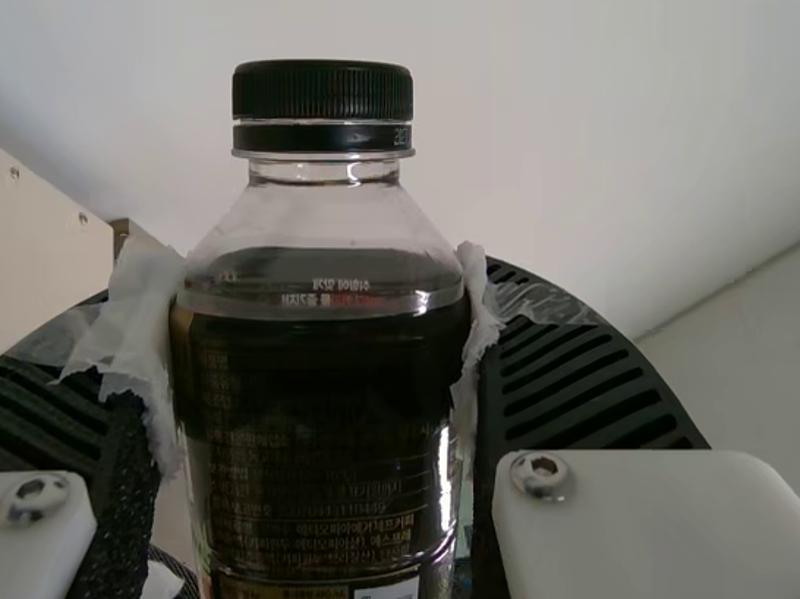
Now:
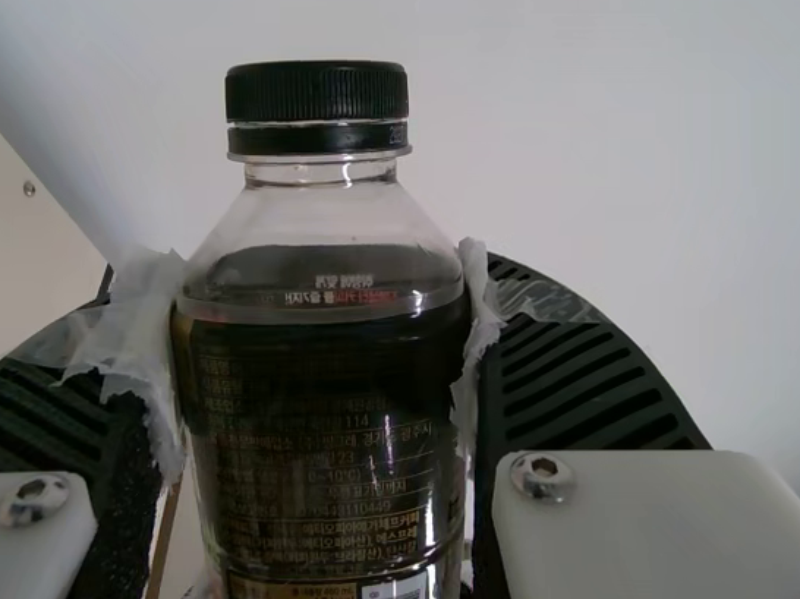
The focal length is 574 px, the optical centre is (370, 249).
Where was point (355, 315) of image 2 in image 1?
moved
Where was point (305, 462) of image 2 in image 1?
moved
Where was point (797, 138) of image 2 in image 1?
out of view
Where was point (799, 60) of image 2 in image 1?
out of view
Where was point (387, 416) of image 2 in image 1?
moved
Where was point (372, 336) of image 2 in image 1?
moved
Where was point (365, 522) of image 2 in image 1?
moved
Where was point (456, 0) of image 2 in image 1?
out of view
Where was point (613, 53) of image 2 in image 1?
out of view
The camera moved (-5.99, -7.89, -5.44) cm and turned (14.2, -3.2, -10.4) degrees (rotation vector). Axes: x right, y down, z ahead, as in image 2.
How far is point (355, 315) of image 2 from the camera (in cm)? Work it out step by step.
Match in image 1: it moved, so can't triangulate
Estimated depth ≈ 9.0 cm
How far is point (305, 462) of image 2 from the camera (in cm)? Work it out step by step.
Match in image 1: it moved, so can't triangulate
Estimated depth ≈ 9.2 cm
